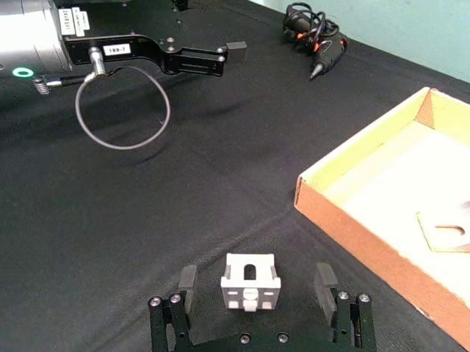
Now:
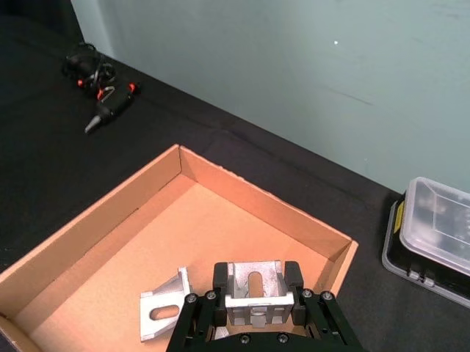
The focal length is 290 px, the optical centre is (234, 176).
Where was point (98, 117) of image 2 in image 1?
[320, 65]
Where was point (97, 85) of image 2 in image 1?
[316, 38]
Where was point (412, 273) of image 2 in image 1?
out of view
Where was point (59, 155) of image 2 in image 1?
[290, 95]
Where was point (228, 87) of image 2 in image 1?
hidden
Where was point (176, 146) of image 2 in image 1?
[427, 89]
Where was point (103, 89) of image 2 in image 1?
[320, 43]
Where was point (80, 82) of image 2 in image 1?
[300, 35]
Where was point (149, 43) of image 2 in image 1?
hidden
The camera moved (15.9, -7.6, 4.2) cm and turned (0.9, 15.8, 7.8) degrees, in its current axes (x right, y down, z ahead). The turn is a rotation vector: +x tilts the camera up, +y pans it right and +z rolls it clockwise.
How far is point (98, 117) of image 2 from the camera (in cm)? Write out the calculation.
In image 1: (320, 65)
Lens distortion: small
Corrected for the turn = (320, 65) rotated by (-0.9, -15.8, -7.8) degrees = (223, 69)
Parallax in x = 223 − 98 = 125 px
Pixels from centre = 223 − 234 = -11 px
Depth = (focal length × move right − pixels from centre × move ahead) ÷ parallax = (290 × 15.9 − (-11) × 4.2) ÷ 125 = (4611 − (-46.2)) ÷ 125 = 4657.2 ÷ 125 = 37.3 cm
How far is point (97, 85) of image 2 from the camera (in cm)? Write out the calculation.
In image 1: (316, 38)
Lens distortion: small
Corrected for the turn = (316, 38) rotated by (-0.9, -15.8, -7.8) degrees = (216, 43)
Parallax in x = 216 − 97 = 119 px
Pixels from centre = 216 − 234 = -18 px
Depth = (focal length × move right − pixels from centre × move ahead) ÷ parallax = (290 × 15.9 − (-18) × 4.2) ÷ 119 = (4611 − (-75.6)) ÷ 119 = 4686.6 ÷ 119 = 39.4 cm
